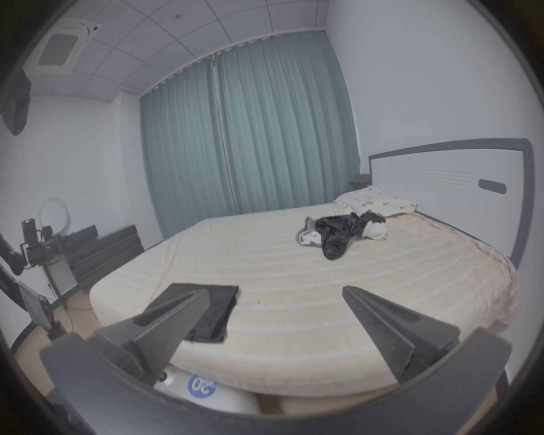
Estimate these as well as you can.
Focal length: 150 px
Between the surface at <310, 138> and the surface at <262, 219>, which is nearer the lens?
the surface at <262, 219>
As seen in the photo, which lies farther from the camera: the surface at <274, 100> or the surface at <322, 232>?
the surface at <274, 100>
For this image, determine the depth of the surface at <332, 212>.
1.17 meters
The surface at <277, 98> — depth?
1.52 meters
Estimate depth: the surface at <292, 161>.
1.73 meters
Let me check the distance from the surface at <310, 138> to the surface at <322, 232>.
1.45 meters
